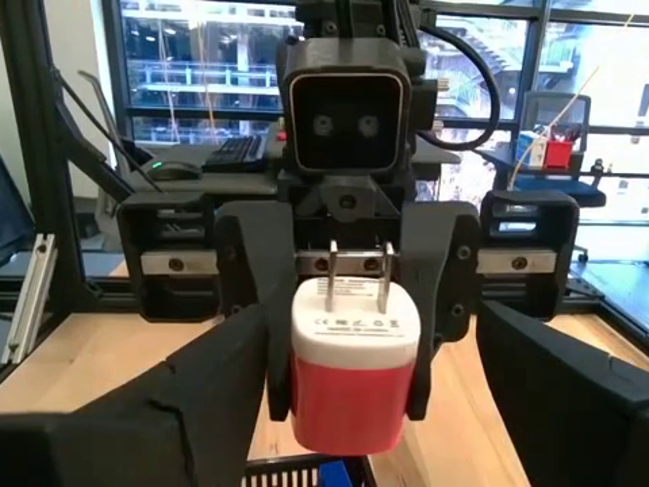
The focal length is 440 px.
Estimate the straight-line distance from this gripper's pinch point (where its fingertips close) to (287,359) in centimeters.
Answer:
2.7

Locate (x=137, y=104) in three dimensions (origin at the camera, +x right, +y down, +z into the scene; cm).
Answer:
(-136.4, -101.1, 323.1)

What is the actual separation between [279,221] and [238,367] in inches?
2.96

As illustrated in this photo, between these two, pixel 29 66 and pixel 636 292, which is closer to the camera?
pixel 29 66

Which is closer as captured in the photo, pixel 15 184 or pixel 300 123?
pixel 300 123

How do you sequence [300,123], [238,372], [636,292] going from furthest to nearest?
1. [636,292]
2. [300,123]
3. [238,372]

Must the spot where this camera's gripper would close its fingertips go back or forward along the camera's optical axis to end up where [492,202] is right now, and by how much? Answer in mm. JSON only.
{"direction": "forward", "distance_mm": 67}

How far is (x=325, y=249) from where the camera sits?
176 millimetres

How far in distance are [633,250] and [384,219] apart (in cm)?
380.9

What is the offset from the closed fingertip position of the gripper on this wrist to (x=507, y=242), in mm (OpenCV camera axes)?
(60, -19, 65)

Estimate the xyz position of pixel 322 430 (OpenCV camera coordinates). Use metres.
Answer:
(0.000, 0.042, 0.099)

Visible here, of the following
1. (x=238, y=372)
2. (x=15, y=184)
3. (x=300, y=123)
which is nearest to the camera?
(x=238, y=372)

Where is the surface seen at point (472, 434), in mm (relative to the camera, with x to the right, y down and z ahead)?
(134, 173, 389)

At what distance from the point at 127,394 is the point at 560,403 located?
0.069 meters

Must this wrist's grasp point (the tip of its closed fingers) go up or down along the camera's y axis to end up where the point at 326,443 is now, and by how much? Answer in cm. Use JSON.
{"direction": "down", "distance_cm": 2.7}

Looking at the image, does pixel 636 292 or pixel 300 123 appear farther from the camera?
pixel 636 292

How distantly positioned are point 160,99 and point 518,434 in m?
3.541

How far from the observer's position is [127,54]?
10.286 ft

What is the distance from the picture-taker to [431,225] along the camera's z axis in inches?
5.69

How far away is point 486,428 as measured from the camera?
15.59 inches

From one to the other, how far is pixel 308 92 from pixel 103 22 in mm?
3479

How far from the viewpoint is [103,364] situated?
46.8 cm

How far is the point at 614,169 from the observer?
218.7 centimetres

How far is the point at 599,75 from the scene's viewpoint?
3.280 metres

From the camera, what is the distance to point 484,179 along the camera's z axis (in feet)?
10.738

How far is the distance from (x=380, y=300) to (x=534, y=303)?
0.105 metres

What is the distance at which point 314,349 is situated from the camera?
9.1cm
